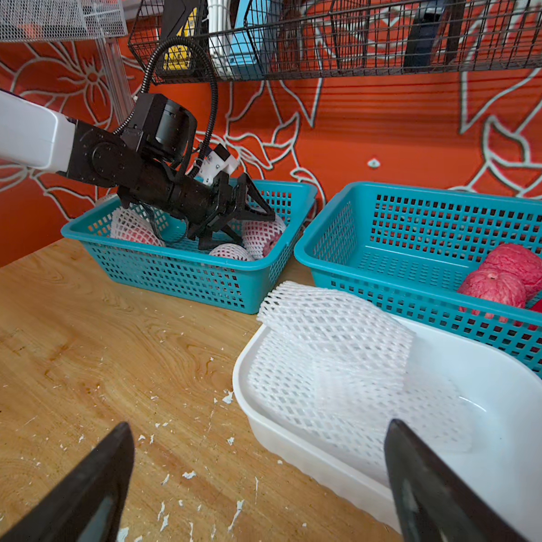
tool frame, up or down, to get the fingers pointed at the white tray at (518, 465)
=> down
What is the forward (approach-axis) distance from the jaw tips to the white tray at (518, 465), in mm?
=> 90
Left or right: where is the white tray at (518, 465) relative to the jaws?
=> right
